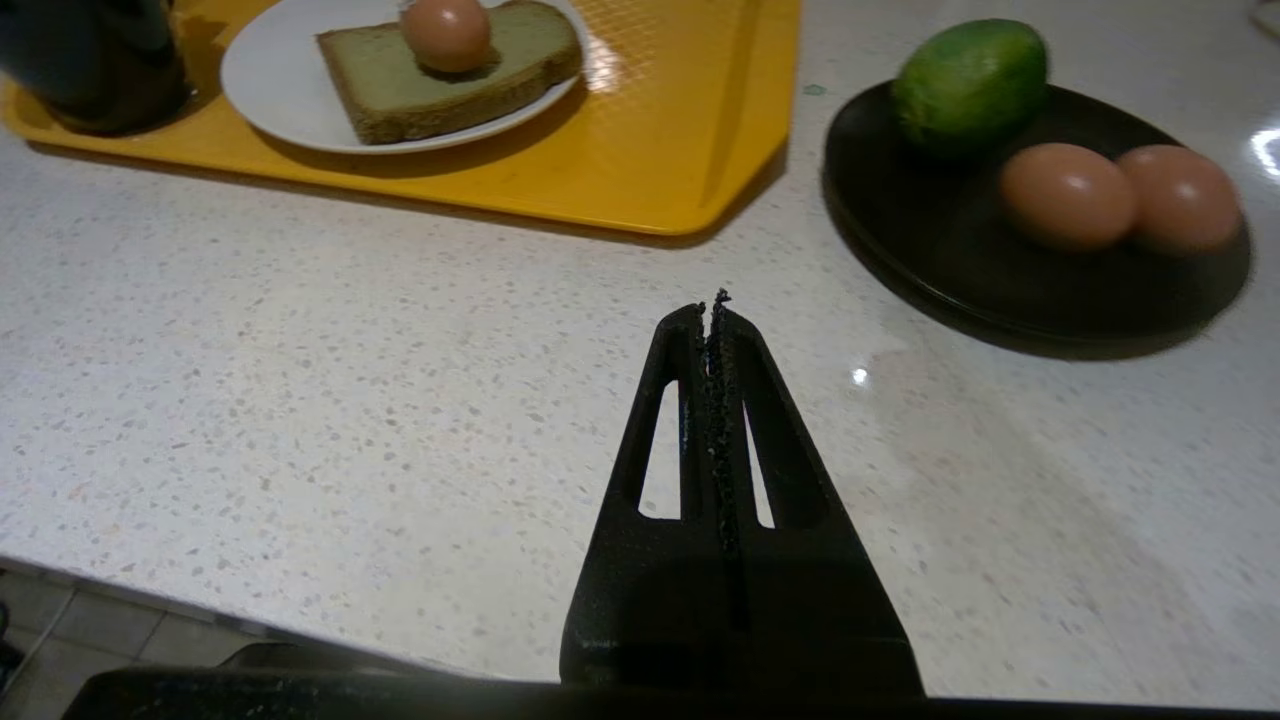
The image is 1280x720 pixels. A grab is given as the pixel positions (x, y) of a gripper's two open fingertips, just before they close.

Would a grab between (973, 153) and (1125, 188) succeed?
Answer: No

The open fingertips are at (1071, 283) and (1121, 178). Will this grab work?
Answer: No

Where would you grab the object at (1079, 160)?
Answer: [[973, 202], [1136, 243]]

